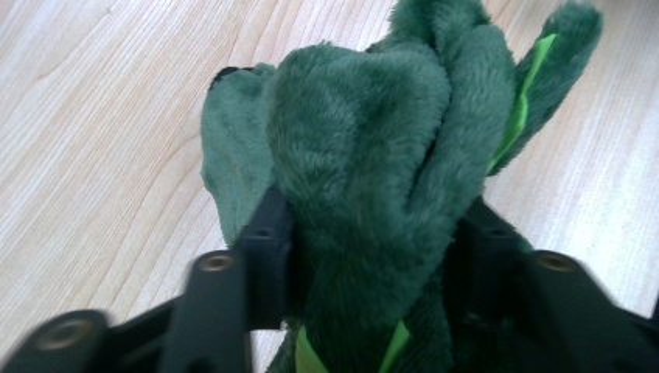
the spot at pixel (600, 261) depth estimate (inches):
6.8
distance from camera to the spot at pixel (67, 176) (inches):
7.4
d_depth(the spot at pixel (564, 142), the spot at pixel (59, 336)) (inches):
5.2
the spot at pixel (154, 153) depth (inches):
7.4
